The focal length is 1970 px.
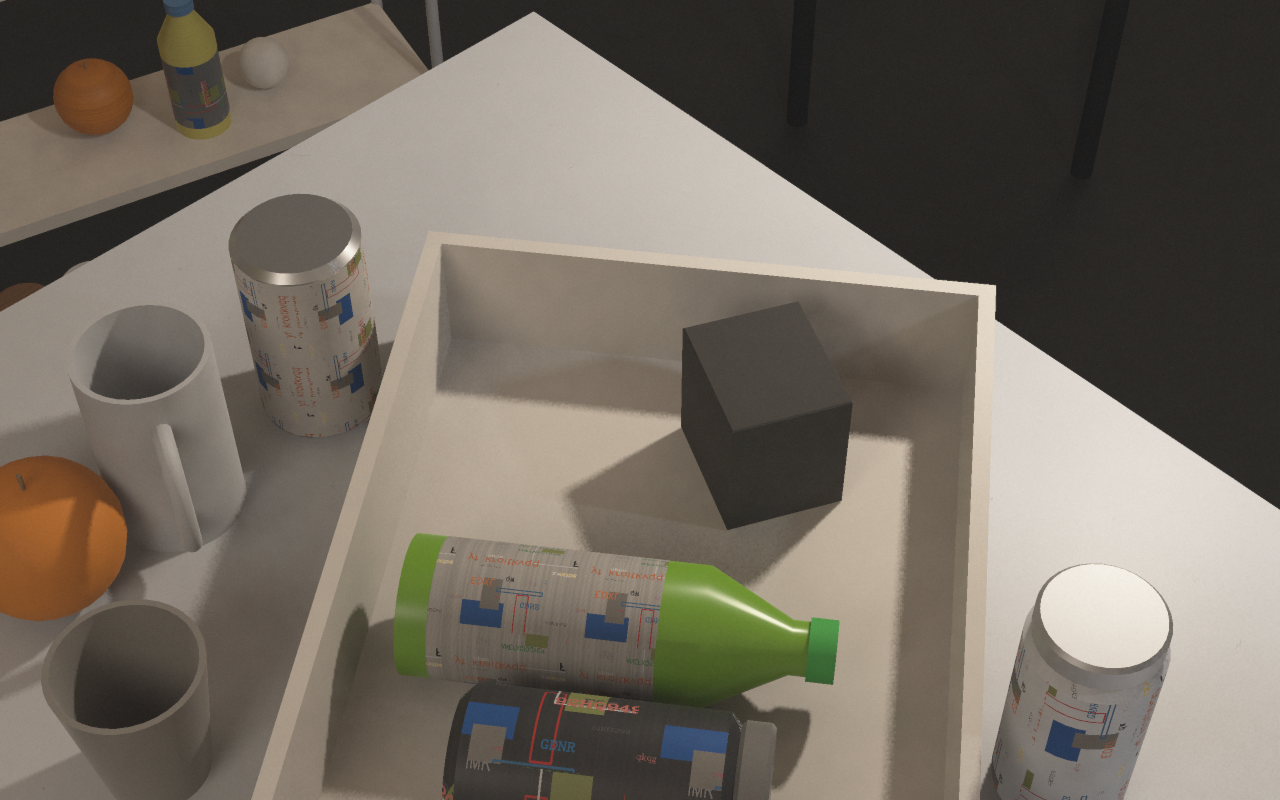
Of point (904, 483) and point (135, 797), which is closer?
point (135, 797)

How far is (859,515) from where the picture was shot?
3.322 feet

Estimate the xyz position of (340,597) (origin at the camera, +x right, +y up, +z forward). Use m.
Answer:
(-0.137, -0.090, 0.903)

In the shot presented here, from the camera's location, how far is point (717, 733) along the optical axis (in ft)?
2.76

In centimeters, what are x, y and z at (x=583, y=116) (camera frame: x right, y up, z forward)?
(-3.5, 17.7, 123.0)

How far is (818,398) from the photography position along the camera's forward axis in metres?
0.96

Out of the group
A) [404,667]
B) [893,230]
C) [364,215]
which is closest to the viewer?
[404,667]

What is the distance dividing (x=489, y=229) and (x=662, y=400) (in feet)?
0.56

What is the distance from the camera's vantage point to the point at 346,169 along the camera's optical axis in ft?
3.93

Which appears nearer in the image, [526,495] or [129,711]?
[129,711]

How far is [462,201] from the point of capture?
1178 mm

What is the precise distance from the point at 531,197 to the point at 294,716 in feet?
1.41

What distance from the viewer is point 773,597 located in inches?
38.50

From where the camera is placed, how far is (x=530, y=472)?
1.03 metres

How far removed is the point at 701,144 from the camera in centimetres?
121.2

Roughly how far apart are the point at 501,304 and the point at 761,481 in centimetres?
18.7

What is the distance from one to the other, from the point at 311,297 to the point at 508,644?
205mm
